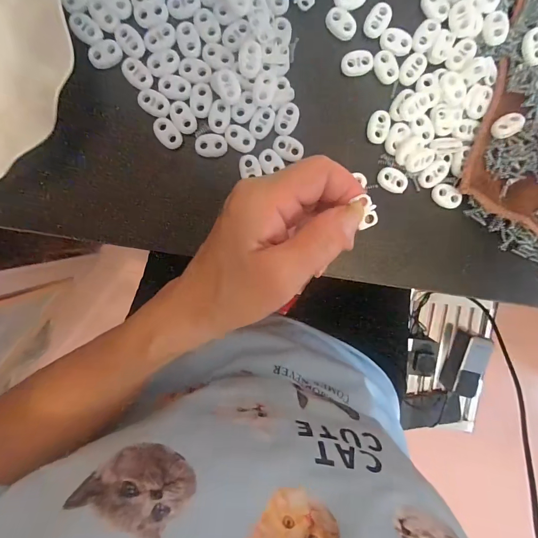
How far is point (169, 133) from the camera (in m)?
0.230
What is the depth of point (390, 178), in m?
0.240
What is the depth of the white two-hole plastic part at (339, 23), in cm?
23.2
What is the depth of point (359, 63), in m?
0.233
